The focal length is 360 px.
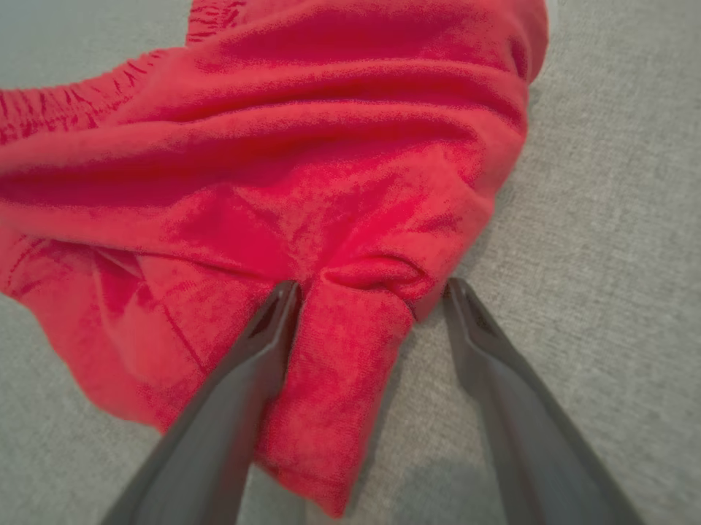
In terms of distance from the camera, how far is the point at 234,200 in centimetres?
11.5

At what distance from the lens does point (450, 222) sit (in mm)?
94

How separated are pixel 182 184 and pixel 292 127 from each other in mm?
41

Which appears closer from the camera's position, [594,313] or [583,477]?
[583,477]

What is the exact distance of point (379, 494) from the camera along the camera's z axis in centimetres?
9.2

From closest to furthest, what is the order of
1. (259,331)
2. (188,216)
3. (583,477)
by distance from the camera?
1. (583,477)
2. (259,331)
3. (188,216)

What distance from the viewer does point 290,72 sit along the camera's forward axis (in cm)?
10.7

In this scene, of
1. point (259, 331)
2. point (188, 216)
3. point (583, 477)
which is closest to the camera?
point (583, 477)

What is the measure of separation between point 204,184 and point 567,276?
117 mm

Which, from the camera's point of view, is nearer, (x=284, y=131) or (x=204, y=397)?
(x=204, y=397)

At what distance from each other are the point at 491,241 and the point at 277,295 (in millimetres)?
71

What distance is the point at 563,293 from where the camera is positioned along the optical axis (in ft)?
0.348

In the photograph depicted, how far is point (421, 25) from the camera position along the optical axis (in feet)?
0.325

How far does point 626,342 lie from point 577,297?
0.055ft

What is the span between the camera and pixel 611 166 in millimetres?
115

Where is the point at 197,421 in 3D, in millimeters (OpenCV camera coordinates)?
(-27, 29, 65)

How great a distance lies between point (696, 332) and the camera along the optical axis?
0.306 ft

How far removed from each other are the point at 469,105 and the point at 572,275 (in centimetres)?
6.0

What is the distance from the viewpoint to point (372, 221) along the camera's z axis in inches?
4.09

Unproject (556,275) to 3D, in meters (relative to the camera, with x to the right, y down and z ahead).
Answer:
(0.064, 0.004, 0.109)

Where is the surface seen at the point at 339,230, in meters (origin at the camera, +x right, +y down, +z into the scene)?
(-0.003, -0.009, 0.107)

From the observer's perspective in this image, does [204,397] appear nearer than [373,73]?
Yes
